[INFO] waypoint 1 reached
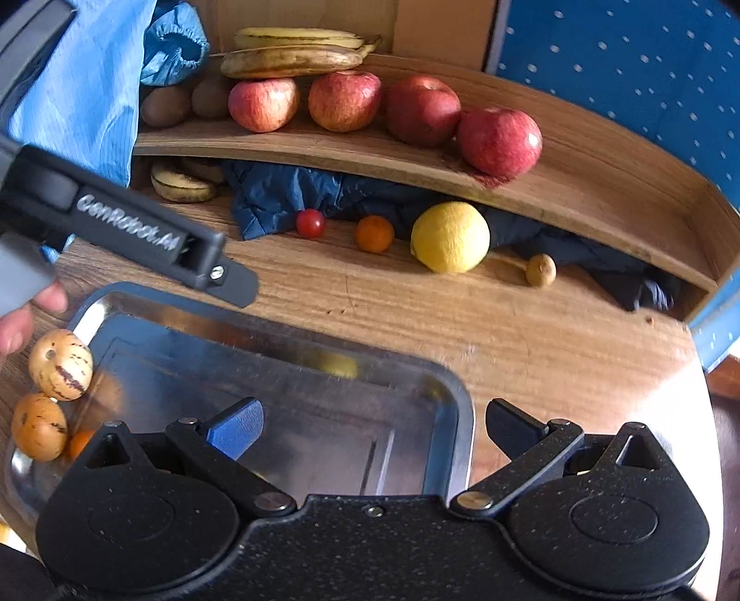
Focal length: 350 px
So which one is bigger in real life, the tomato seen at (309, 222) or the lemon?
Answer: lemon
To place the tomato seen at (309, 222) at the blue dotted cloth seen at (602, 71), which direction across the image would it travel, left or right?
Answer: right
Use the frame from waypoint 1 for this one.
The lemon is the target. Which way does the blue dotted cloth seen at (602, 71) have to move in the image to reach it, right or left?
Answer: left
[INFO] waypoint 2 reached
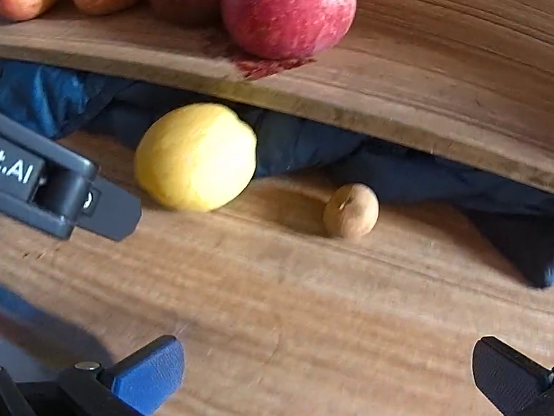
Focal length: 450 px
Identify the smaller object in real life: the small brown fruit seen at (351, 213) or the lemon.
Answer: small brown fruit
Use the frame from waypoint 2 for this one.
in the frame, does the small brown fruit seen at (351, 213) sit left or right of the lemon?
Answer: right
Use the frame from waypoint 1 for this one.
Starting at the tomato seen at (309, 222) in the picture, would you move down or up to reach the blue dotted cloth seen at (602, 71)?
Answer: up
